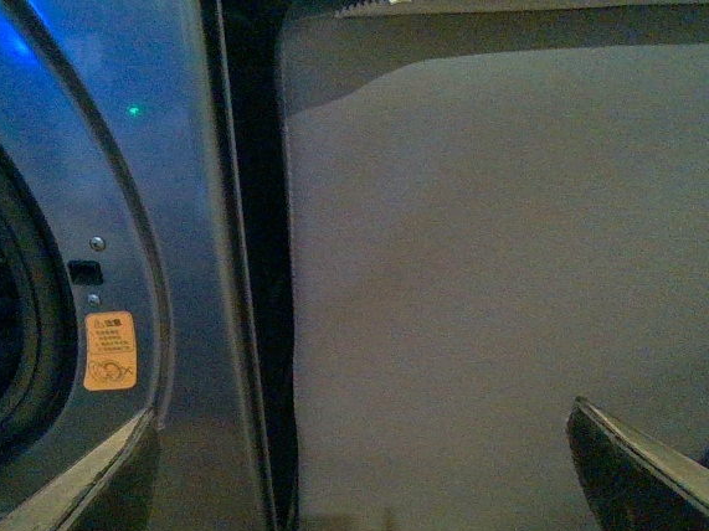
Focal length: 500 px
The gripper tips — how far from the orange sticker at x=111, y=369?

10 inches

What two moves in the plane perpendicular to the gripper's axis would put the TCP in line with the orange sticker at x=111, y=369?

left by 6 inches / down by 5 inches

